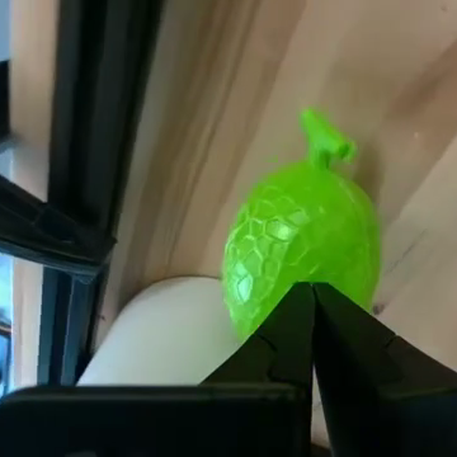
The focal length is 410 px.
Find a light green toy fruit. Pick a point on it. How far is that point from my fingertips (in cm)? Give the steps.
Where the fingertips would meet: at (319, 304), depth: about 11.0 cm
Light green toy fruit: at (305, 234), depth: about 11.2 cm
Ahead = object depth - fingertip depth = 11.2 - 11.0 = 0.2 cm
Right of the fingertips: about -0.4 cm
Down from the fingertips: about -1.9 cm
Straight-line distance = sqrt(ahead^2 + right^2 + down^2) = sqrt(0.2^2 + (-0.4)^2 + (-1.9)^2) = 2.0 cm
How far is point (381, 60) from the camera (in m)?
0.115
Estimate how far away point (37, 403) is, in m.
0.034
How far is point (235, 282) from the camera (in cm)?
12.2
